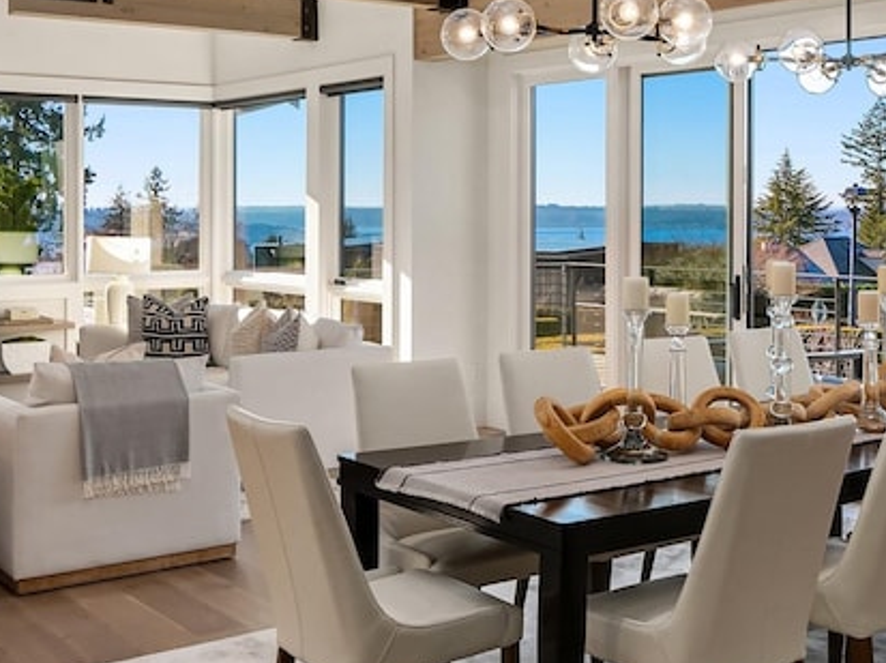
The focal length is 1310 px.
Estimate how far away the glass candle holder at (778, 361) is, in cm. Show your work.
Opposite edges: (780, 298), (779, 424)
Physical size ≈ 38.5 cm
Apparent size = √((780 − 779)² + (424 − 298)²) = 126 px
Distance = focal length × physical size ÷ apparent size = 1310 × 38.5 ÷ 126 = 400.3 cm
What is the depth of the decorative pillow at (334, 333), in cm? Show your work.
Opposite edges: (311, 334), (364, 331)
Physical size ≈ 27.7 cm
Apparent size = √((364 − 311)² + (334 − 331)²) = 53 px
Distance = focal length × physical size ÷ apparent size = 1310 × 27.7 ÷ 53 = 684.7 cm
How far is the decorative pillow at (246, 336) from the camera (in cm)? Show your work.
Opposite edges: (261, 304), (239, 355)
Physical size ≈ 31.0 cm
Apparent size = √((261 − 239)² + (355 − 304)²) = 56 px
Distance = focal length × physical size ÷ apparent size = 1310 × 31.0 ÷ 56 = 725.2 cm
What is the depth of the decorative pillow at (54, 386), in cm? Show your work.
Opposite edges: (28, 386), (74, 386)
Physical size ≈ 16.5 cm
Apparent size = 74 − 28 = 46 px
Distance = focal length × physical size ÷ apparent size = 1310 × 16.5 ÷ 46 = 469.9 cm
